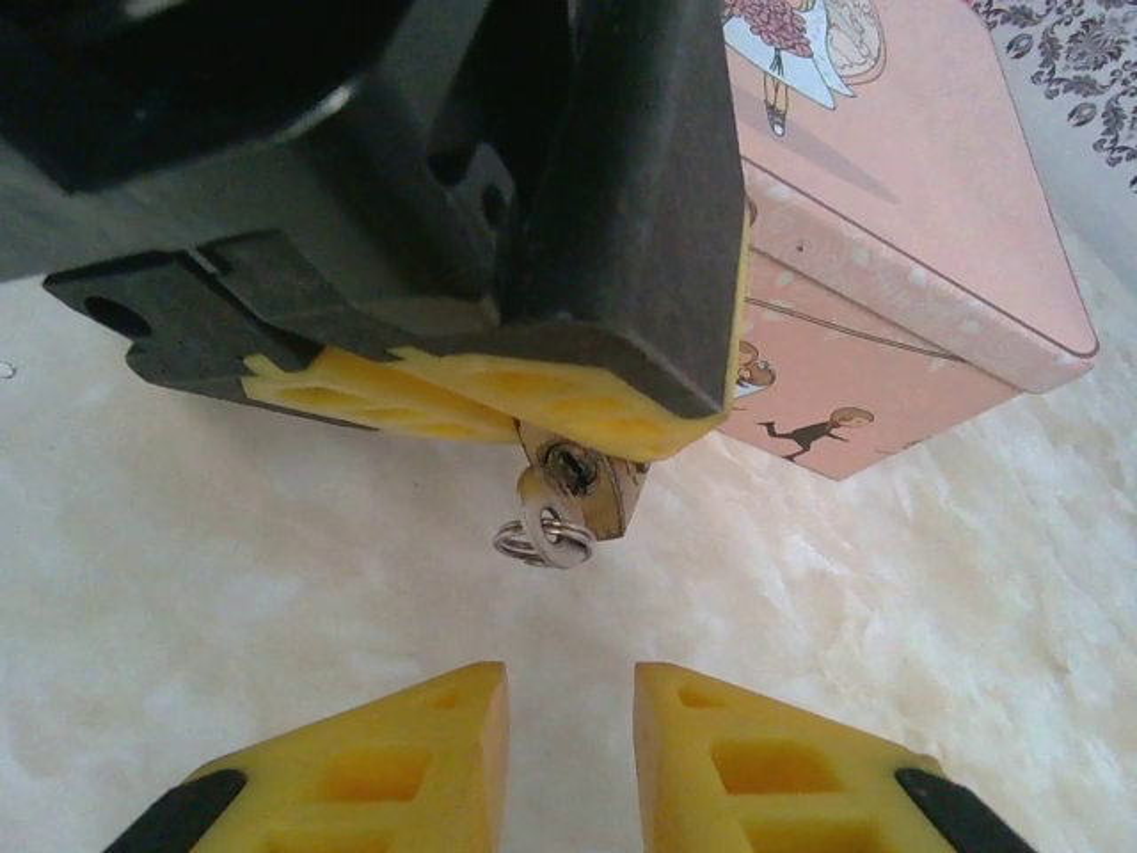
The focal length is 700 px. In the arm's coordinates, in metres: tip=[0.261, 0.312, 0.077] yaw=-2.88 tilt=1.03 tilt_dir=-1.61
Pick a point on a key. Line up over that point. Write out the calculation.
Key: pixel (556, 525)
Spot straight below the gripper: (428, 746)
Offset right in the image ≈ -0.003 m
Offset up in the image ≈ 0.024 m
Image right, in the arm's axes = (cos(yaw), sin(yaw)) = (cos(-2.88), sin(-2.88)) = (-0.966, -0.259)
Image up, in the arm's axes = (-sin(yaw), cos(yaw)) = (0.259, -0.966)
Move = offset right · image right + offset up · image up = -0.003 · (-0.966, -0.259) + 0.024 · (0.259, -0.966) = (0.009, -0.022) m
Goal = tip + move = (0.261, 0.312) + (0.009, -0.022) = (0.270, 0.290) m
Length of the move = √(0.009² + (-0.022)²) = 0.024 m
Lined up to begin with (within 0.02 m)? 0.024 ≥ 0.02, so no
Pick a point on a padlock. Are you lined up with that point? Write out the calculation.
Padlock: pixel (601, 489)
Spot straight below the gripper: (428, 746)
Offset right in the image ≈ 0.005 m
Offset up in the image ≈ 0.031 m
Image right, in the arm's axes = (cos(yaw), sin(yaw)) = (cos(-2.88), sin(-2.88)) = (-0.966, -0.259)
Image up, in the arm's axes = (-sin(yaw), cos(yaw)) = (0.259, -0.966)
Move = offset right · image right + offset up · image up = 0.005 · (-0.966, -0.259) + 0.031 · (0.259, -0.966) = (0.003, -0.031) m
Goal = tip + move = (0.261, 0.312) + (0.003, -0.031) = (0.264, 0.281) m
Length of the move = √(0.003² + (-0.031)²) = 0.031 m
Lined up (within 0.02 m)? 0.031 ≥ 0.02, so no
